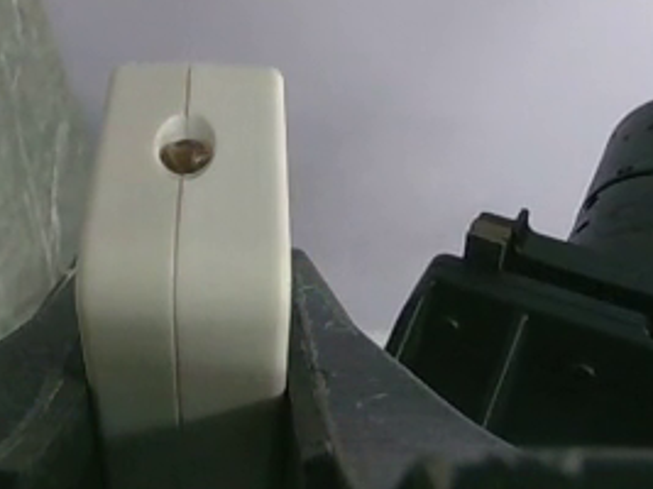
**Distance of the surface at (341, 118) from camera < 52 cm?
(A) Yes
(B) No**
(B) No

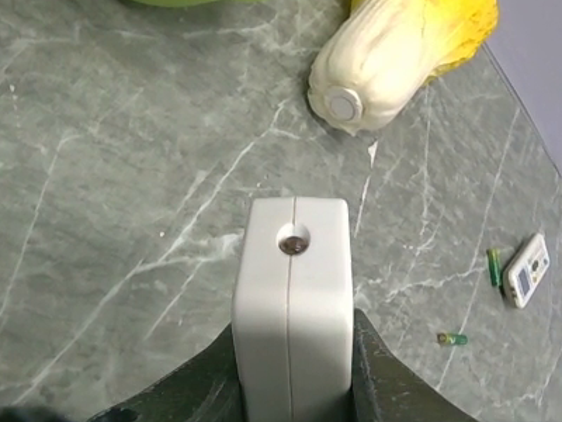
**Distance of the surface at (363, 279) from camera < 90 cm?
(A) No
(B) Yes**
(B) Yes

